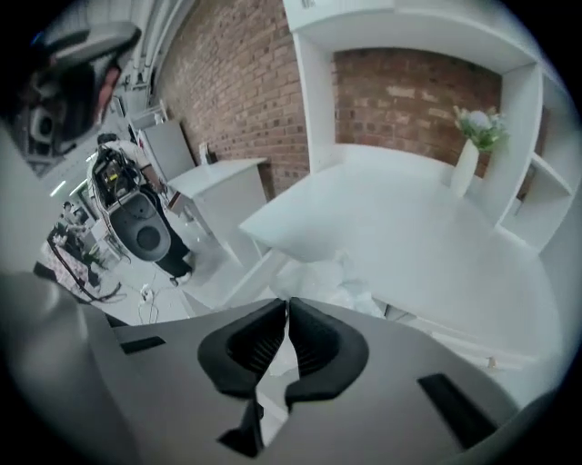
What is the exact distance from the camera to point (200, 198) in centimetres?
71.5

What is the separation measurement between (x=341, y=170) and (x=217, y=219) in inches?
30.66

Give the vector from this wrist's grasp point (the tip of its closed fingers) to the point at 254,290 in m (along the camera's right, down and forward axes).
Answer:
(-0.093, 0.121, 0.259)

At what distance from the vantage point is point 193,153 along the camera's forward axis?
167.0 cm

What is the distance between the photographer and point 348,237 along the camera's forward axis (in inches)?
10.32

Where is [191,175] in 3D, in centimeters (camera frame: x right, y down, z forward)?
(-94.4, -52.1, 111.0)

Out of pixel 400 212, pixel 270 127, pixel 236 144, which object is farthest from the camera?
pixel 236 144

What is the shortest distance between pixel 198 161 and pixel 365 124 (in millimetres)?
2164

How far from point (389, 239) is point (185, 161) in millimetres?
2417

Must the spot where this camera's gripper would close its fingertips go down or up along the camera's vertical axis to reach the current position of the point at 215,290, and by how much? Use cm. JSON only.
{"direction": "down", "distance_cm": 51.3}

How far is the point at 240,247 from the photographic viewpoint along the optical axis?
1084mm

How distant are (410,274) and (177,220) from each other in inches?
121.09

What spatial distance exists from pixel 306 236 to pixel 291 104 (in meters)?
0.80

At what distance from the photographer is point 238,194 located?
899mm

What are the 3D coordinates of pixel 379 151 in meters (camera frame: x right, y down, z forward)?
(0.390, -0.338, 0.479)

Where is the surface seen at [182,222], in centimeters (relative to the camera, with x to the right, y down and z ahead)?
(-189.6, -11.7, 207.3)

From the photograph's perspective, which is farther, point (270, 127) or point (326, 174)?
point (270, 127)

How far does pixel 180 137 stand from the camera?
1408mm

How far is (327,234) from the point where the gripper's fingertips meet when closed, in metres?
0.20

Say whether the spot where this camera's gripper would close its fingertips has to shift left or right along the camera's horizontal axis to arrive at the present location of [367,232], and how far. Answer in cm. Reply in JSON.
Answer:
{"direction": "right", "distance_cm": 17.1}

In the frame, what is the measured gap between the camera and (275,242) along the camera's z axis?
0.915 feet

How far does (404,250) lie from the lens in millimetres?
216

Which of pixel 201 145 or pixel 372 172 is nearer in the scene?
pixel 372 172

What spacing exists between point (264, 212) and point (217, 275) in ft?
3.91

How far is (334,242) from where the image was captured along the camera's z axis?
26.0cm

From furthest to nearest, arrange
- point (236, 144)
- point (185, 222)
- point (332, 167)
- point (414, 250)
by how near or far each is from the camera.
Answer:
point (185, 222) → point (236, 144) → point (332, 167) → point (414, 250)

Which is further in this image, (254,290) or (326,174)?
(326,174)
